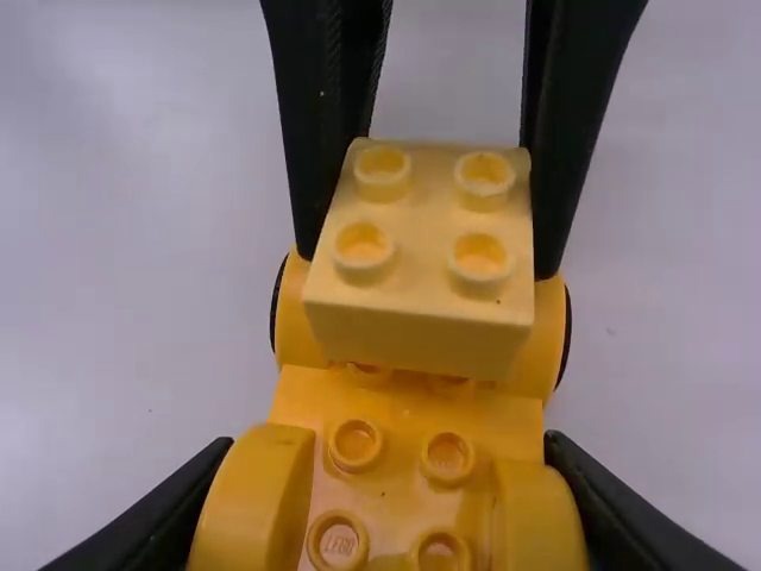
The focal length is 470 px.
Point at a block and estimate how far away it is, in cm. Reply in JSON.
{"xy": [419, 284], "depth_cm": 7.0}
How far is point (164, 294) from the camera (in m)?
0.14
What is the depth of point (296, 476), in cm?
7.5
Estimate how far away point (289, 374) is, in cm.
9.6
